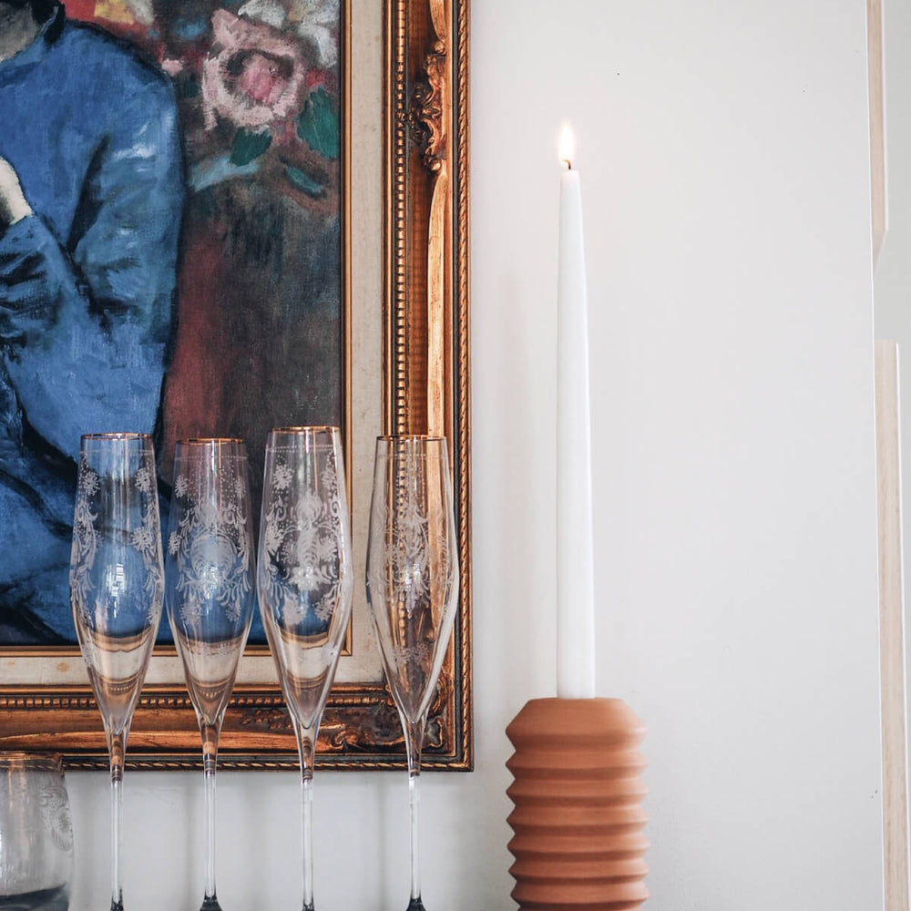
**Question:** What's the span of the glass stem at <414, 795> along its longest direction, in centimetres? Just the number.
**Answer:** 9.3

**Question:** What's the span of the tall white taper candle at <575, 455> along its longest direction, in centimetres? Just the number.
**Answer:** 29.9

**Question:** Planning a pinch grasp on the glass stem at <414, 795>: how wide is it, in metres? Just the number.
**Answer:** 0.006

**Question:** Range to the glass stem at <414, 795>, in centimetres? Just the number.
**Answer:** 90.9

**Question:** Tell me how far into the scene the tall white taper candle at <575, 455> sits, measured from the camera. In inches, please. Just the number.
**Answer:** 35.8

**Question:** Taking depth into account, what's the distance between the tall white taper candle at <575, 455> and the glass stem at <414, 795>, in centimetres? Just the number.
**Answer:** 19.7

